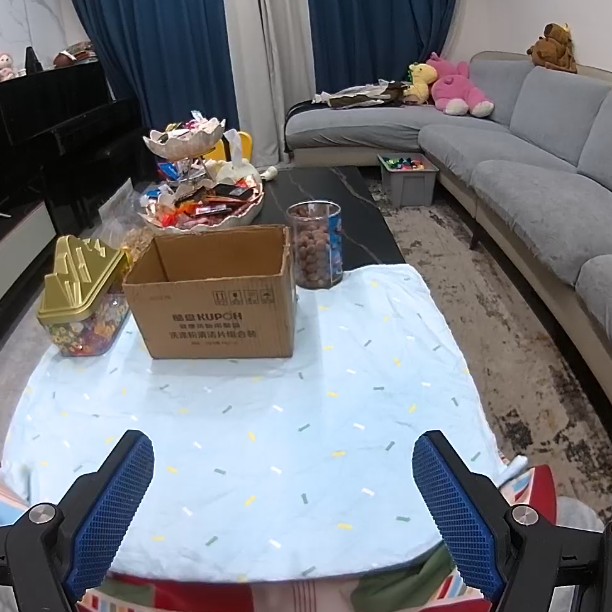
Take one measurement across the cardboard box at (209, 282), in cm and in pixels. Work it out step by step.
True span: about 20.8 cm
Endpoints: (208, 231), (211, 357)
Span in the image = sqrt((211 - 208)^2 + (357 - 231)^2) = 126 px
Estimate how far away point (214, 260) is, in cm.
65.1
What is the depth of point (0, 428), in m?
1.047
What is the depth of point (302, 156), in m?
2.067
